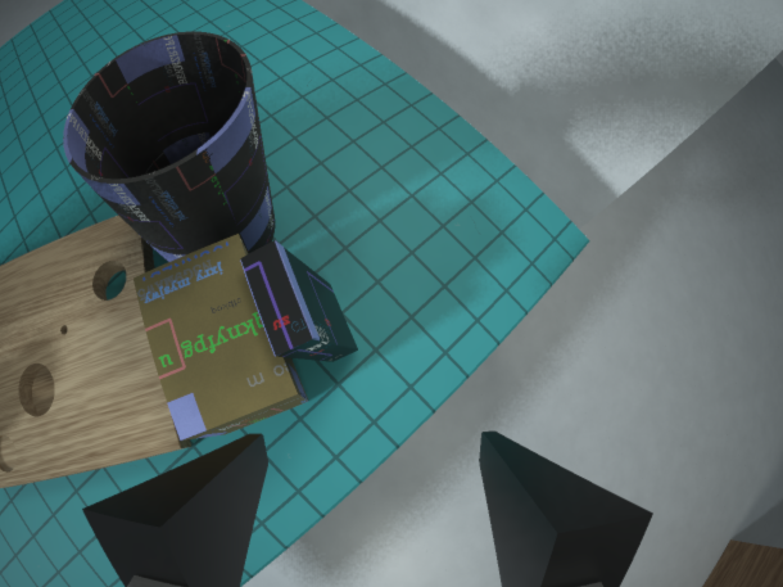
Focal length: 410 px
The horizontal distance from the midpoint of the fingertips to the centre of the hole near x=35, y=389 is 20cm.
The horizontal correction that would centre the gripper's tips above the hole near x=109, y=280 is 17cm.
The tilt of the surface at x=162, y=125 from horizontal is 88°.
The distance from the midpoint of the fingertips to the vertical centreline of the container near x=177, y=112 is 15cm.
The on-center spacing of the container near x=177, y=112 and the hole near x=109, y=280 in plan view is 8cm.
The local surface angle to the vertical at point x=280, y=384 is 90°.
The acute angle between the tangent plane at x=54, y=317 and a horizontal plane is 0°.
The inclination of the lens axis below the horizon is 71°.
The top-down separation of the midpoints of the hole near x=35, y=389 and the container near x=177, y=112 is 16cm.
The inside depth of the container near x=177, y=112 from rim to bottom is 12cm.
